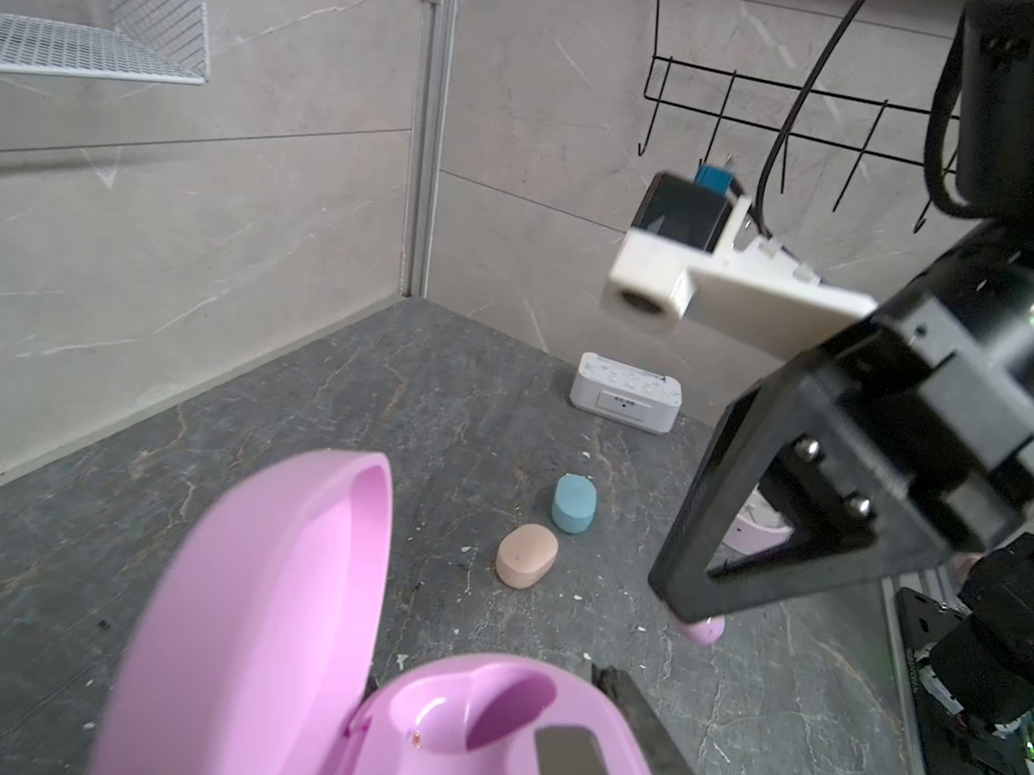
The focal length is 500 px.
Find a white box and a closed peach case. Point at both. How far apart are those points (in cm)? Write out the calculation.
White box: pixel (625, 400), depth: about 65.0 cm
Closed peach case: pixel (527, 553), depth: about 42.8 cm
Offset across the image: about 19.3 cm
Depth offset = 65.0 - 42.8 = 22.2 cm
Distance = sqrt(offset across the image^2 + depth offset^2) = sqrt(19.3^2 + 22.2^2) = 29.4 cm
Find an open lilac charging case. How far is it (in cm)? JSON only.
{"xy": [399, 738], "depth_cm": 6.9}
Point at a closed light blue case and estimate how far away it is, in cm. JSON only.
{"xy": [575, 502], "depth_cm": 49.0}
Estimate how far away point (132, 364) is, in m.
0.51
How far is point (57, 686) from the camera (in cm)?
30.7
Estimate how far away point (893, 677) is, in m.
0.43
